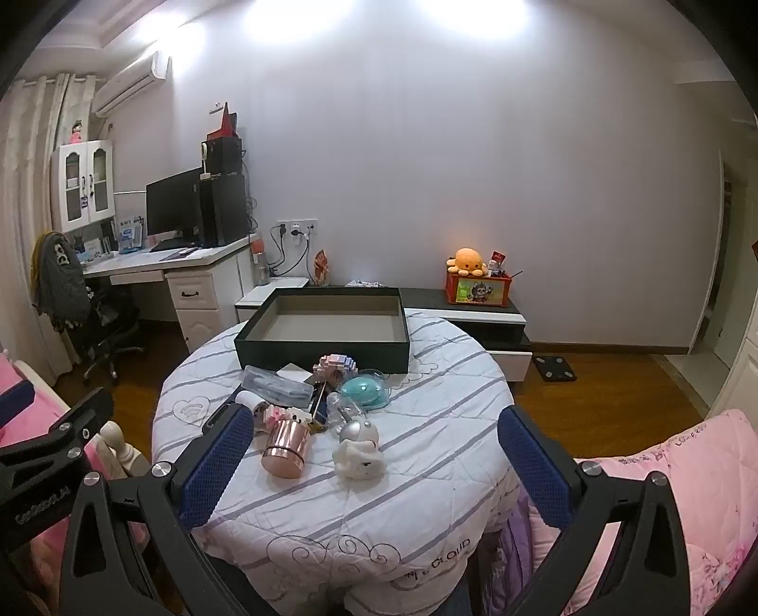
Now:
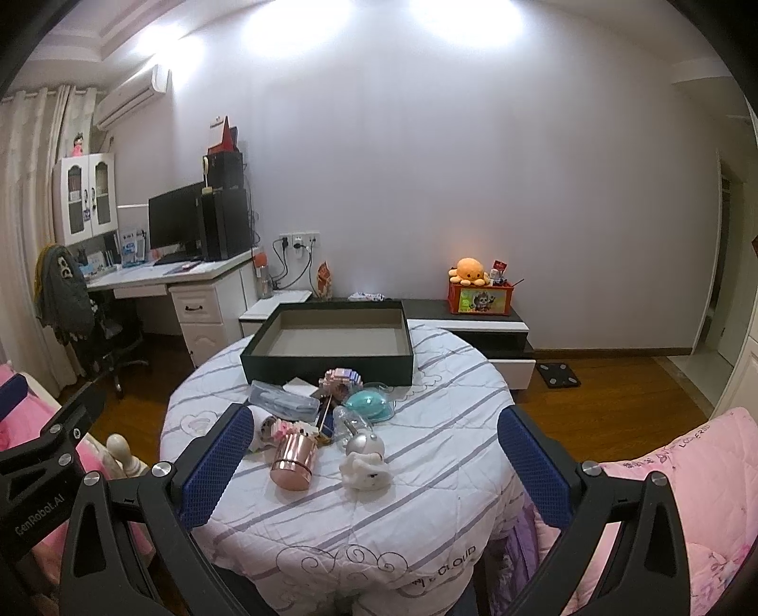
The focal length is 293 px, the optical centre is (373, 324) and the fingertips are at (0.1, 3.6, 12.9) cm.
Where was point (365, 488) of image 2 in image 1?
[358, 477]
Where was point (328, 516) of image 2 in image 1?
[320, 505]
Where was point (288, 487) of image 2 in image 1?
[280, 475]
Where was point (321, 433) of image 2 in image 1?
[314, 420]
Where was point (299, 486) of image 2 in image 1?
[291, 474]
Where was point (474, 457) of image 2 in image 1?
[470, 448]
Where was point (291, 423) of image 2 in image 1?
[284, 409]
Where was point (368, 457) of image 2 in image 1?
[362, 445]
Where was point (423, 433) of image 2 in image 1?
[418, 422]
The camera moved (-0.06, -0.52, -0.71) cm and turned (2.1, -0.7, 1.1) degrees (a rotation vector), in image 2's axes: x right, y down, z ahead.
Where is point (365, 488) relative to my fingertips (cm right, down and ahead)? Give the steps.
Match in image 1: (358, 477)
Lens distortion: too large to triangulate
Estimated depth ≈ 27.8 cm
Right of the camera ≈ -0.9 cm
Down from the camera ≈ 17.5 cm
From the fingertips = (right, down, depth) - fingertips = (-0.9, 17.5, 27.8) - (0.1, 3.6, 12.9) = (-1.0, 13.9, 14.9) cm
Would the fingertips close on that exact spot? no
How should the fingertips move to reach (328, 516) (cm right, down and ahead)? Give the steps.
Match in image 1: (320, 505)
Lens distortion: too large to triangulate
Estimated depth ≈ 24.9 cm
Right of the camera ≈ -4.6 cm
Down from the camera ≈ 19.4 cm
From the fingertips = (right, down, depth) - fingertips = (-4.6, 19.4, 24.9) - (0.1, 3.6, 12.9) = (-4.7, 15.8, 12.0) cm
Would the fingertips close on that exact spot? no
